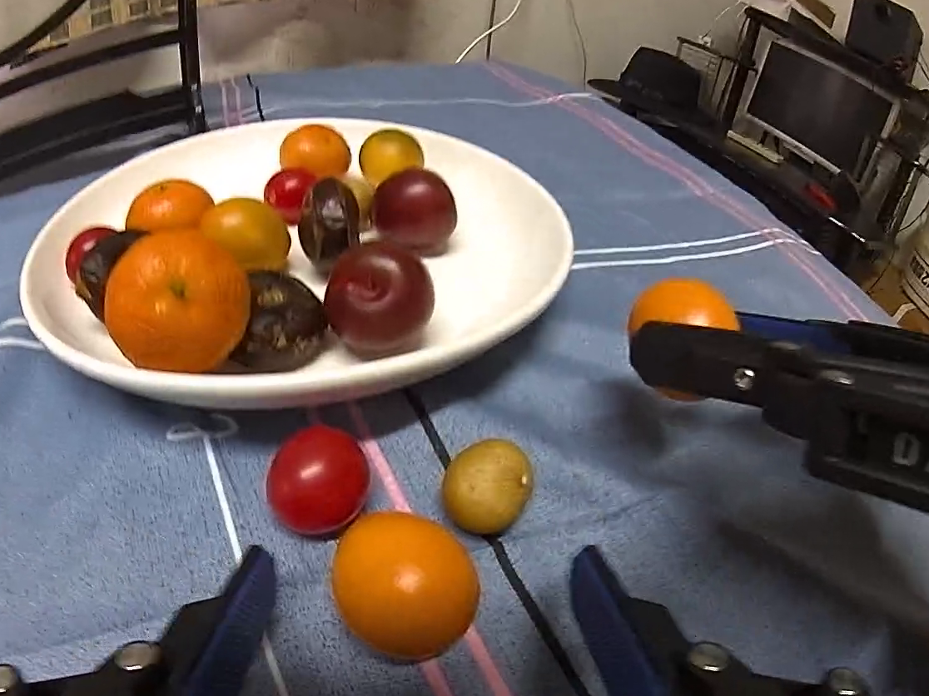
Prompt: Need to know the nearer one: the smaller orange seen at 404,584 or the red tomato seen at 317,480.
Response: smaller orange

Prompt: Verify: width of the red tomato seen at 317,480 > 1.3 cm?
Response: yes

Prompt: Please report the distance between the lens and the yellow-green fruit seen at 485,486. (in cm) Round it. Number only.
Response: 14

